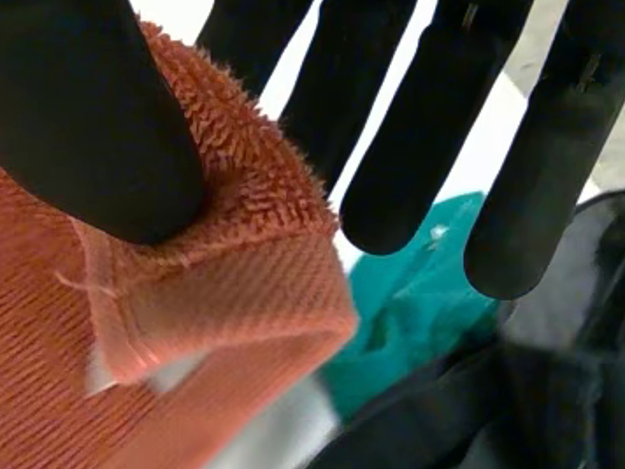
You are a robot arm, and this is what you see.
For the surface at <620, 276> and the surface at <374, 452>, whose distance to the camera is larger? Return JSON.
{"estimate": "surface at <620, 276>"}
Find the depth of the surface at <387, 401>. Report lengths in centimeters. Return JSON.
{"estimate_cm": 21}
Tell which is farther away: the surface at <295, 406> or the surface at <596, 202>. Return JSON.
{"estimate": "surface at <596, 202>"}
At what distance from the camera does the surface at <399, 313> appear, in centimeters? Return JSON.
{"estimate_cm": 26}
